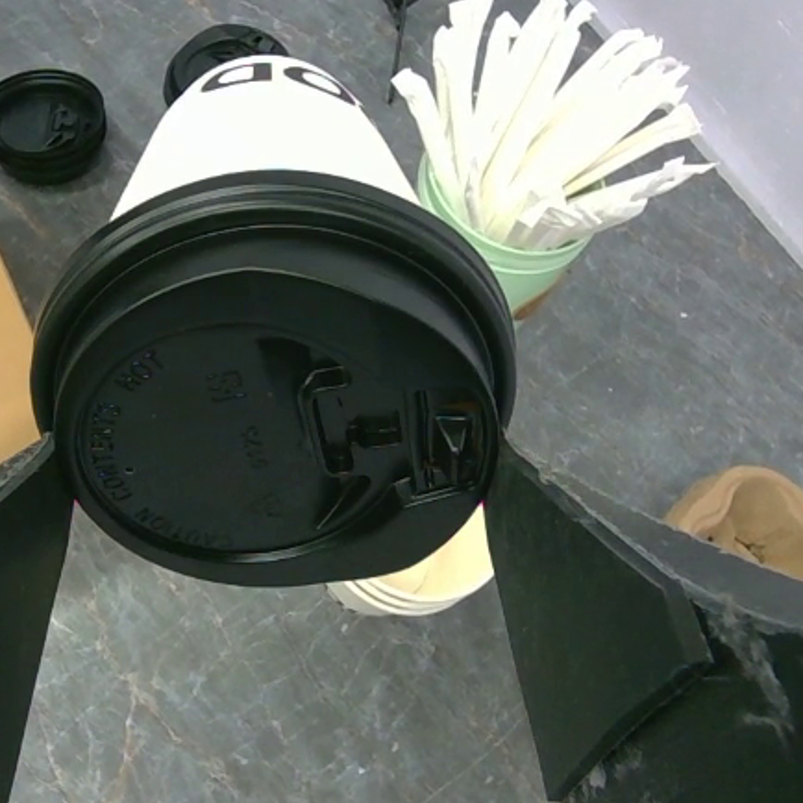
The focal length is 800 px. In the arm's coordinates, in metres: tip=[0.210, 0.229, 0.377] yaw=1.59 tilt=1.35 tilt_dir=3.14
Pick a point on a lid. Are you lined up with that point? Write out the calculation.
Lid: at (274, 376)
Where the gripper would land, going straight down: (276, 455)
Gap right in the image ≈ -0.003 m
Gap up in the image ≈ 0.005 m
Image right, in the arm's axes = (cos(yaw), sin(yaw)) = (cos(1.59), sin(1.59)) = (-0.019, 1.000)
Image up, in the arm's axes = (-sin(yaw), cos(yaw)) = (-1.000, -0.019)
Move = gap right · image right + gap up · image up = -0.003 · (-0.019, 1.000) + 0.005 · (-1.000, -0.019) = (-0.005, -0.003) m
New position = tip + move = (0.210, 0.229) + (-0.005, -0.003) = (0.205, 0.226) m
Length of the move = √((-0.005)² + (-0.003)²) = 0.006 m
Lined up (within 0.02 m)? 0.006 < 0.02, so yes
